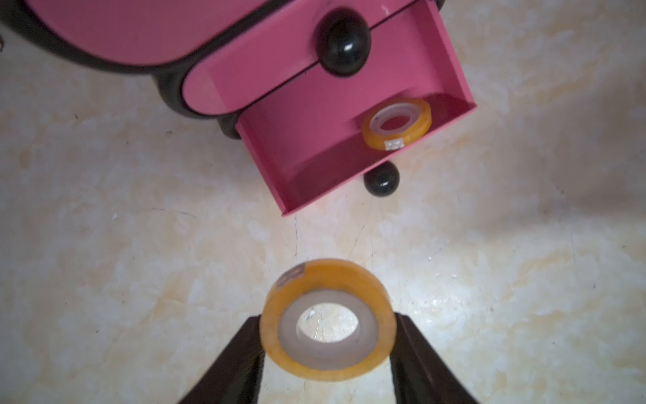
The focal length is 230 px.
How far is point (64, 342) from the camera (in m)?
0.24
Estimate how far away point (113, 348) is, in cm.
23.5
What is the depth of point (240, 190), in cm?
21.8
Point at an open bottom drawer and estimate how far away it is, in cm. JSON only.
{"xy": [307, 146], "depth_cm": 19.4}
